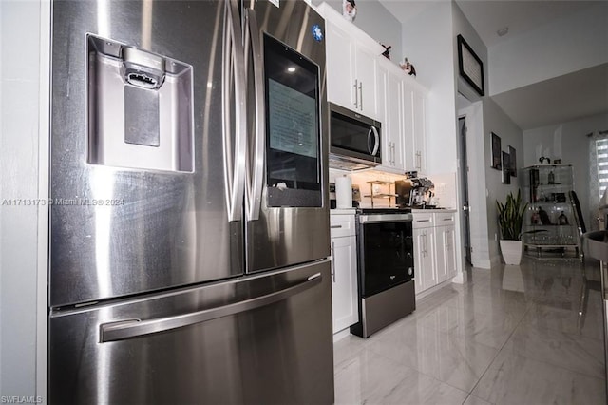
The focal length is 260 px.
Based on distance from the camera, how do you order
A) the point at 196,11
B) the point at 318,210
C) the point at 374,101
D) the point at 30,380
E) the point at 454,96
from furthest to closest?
1. the point at 454,96
2. the point at 374,101
3. the point at 318,210
4. the point at 196,11
5. the point at 30,380

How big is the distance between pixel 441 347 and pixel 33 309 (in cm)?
202

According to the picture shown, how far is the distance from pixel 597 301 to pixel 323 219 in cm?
302

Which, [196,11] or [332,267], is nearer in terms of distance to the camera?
[196,11]

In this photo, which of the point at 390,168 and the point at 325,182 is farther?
the point at 390,168

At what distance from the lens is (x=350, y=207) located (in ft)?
6.68

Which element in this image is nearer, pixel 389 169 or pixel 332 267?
pixel 332 267

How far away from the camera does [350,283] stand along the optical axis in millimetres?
1834

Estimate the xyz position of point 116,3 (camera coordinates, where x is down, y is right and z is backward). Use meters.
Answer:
(-0.50, -0.47, -0.64)

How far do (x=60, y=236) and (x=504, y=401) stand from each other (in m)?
1.84

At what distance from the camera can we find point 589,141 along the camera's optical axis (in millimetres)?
5539

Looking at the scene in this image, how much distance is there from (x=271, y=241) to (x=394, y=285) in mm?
1563

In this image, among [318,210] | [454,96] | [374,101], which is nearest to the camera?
[318,210]

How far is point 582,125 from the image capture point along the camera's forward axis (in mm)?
5711

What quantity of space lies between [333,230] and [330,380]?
2.80ft

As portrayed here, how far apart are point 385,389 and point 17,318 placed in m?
1.47

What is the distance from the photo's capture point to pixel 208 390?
2.49ft

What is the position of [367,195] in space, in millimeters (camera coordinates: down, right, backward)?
(-82, 725, -2941)

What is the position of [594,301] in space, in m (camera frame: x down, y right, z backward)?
(0.94, 2.74, -2.42)

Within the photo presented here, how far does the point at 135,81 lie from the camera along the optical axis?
708mm

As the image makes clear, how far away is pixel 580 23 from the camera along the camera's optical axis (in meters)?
3.76

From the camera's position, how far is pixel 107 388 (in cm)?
62

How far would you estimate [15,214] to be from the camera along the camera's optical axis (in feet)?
1.85
